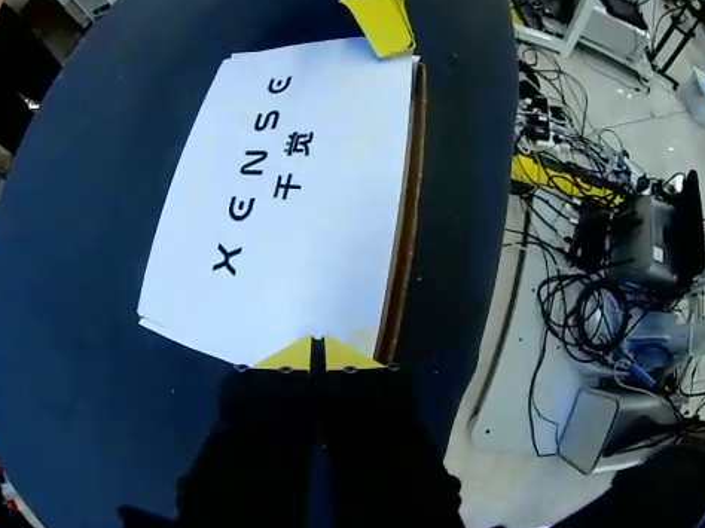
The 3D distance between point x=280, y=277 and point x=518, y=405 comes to ninety centimetres.
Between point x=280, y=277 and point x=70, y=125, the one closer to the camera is point x=280, y=277.
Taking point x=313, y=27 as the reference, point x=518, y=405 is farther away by fifty-two centimetres.
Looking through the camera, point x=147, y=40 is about twenty-six centimetres away.
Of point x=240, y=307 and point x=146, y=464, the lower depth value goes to point x=240, y=307.
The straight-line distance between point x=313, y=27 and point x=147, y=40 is twenty-three centimetres.
